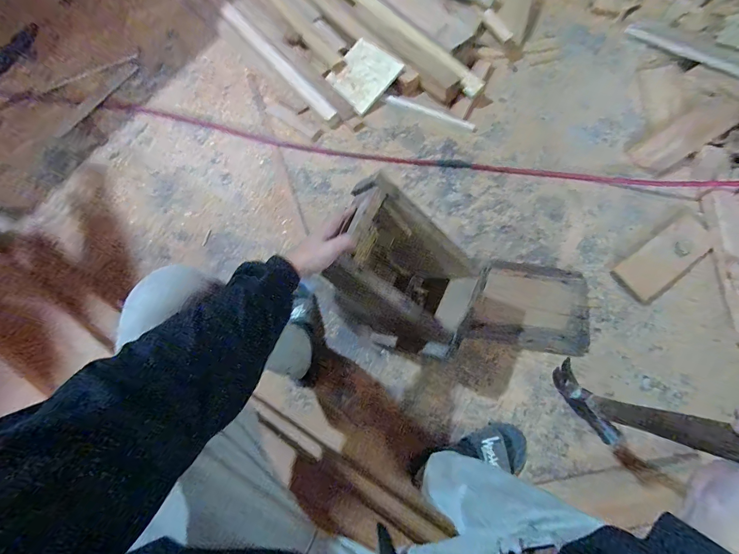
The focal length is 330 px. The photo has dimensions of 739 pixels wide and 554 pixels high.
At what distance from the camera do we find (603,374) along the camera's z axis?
0.793 m

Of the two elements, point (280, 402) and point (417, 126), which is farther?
point (417, 126)

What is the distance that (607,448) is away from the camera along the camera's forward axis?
2.286 ft

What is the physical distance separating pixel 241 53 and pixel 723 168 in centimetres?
149.8

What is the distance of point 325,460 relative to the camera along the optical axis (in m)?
0.674

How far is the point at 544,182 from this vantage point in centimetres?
94.1

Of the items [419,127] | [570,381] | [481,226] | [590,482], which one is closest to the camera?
[570,381]

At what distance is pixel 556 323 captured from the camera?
0.763 meters

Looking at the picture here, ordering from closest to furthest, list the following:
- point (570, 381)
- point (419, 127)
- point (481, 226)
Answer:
point (570, 381) → point (481, 226) → point (419, 127)

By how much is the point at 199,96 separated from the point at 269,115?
0.251 m

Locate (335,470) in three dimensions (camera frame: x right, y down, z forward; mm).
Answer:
(-69, 390, 666)

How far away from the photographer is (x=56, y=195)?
3.091 ft

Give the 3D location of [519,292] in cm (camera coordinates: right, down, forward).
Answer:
(35.9, 3.8, 78.9)

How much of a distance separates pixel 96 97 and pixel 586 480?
1.698 m

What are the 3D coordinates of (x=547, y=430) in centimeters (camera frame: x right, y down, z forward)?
(38.9, 33.6, 72.2)

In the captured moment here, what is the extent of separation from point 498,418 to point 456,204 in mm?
545

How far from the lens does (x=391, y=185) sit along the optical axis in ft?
1.715

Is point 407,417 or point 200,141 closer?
point 407,417

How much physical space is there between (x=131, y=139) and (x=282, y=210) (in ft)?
1.787

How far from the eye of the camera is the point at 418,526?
0.620 metres

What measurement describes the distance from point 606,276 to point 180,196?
1.180 m

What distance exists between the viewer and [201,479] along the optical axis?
0.347 metres

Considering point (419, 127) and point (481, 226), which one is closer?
point (481, 226)
